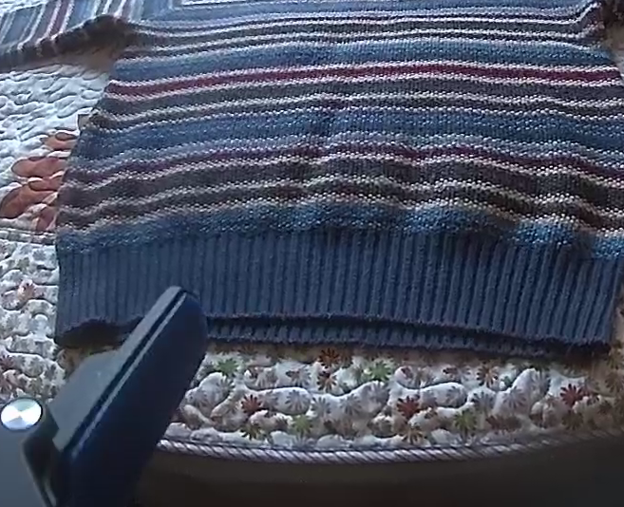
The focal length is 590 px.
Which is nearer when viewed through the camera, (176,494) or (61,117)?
(176,494)

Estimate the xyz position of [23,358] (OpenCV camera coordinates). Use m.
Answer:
(-0.230, 0.091, 0.417)

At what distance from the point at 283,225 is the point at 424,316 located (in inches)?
5.17

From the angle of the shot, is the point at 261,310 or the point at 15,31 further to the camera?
the point at 15,31

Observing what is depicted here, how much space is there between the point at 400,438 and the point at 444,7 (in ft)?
1.463

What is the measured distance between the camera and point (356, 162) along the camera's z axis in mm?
456

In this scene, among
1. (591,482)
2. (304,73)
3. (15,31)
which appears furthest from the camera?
(15,31)

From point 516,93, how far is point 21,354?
0.468m

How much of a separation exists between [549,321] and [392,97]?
24.5 cm

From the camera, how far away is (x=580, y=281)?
370 mm

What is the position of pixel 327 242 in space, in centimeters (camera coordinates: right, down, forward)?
(1.1, -0.8, 43.1)

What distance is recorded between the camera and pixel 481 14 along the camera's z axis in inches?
21.56

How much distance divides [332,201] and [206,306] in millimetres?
123

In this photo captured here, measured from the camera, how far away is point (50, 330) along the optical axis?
43.2 cm

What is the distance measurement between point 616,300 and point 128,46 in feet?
1.813

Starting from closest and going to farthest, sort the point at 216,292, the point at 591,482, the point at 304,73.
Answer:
the point at 591,482
the point at 216,292
the point at 304,73

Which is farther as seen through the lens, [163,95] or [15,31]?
[15,31]

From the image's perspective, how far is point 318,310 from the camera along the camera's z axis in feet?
1.307

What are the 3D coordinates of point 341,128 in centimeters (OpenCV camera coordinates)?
(2.4, -10.4, 48.2)

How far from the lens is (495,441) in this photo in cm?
34.0

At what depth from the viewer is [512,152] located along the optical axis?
43.5 cm

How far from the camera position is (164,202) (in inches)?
18.66

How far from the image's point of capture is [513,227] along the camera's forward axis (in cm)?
40.7
